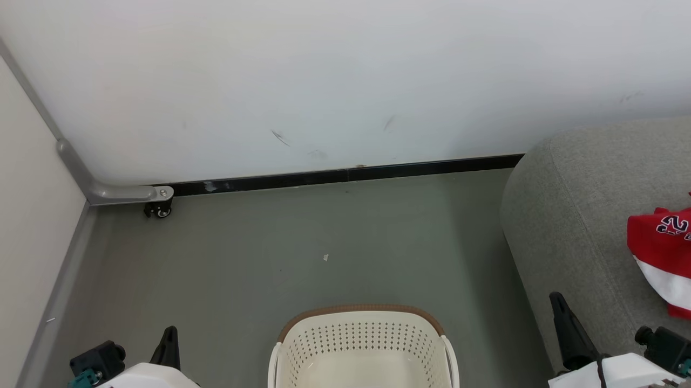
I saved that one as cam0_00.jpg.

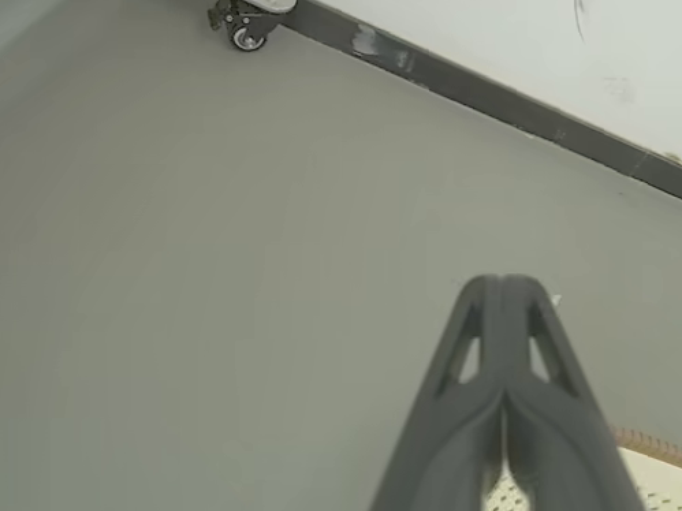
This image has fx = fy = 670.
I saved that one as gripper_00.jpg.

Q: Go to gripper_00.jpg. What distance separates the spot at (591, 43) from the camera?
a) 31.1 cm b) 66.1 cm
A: b) 66.1 cm
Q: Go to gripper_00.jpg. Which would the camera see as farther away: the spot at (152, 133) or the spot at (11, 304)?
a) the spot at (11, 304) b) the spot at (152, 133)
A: b) the spot at (152, 133)
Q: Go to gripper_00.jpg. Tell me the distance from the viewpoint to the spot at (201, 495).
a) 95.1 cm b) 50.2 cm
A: b) 50.2 cm
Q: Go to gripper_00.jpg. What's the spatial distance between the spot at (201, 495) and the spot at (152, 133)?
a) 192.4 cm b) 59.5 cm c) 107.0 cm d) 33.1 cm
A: d) 33.1 cm
